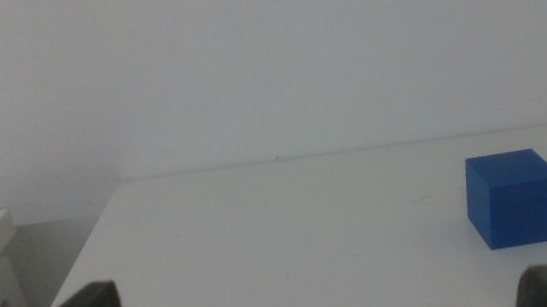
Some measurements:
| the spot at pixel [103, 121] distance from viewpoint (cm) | 61.6 |
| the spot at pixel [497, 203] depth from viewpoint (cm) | 41.8 |
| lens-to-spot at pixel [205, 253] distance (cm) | 49.0 |
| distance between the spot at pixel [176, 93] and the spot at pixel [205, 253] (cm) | 17.9 |
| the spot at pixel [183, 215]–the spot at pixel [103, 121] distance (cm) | 13.2 |
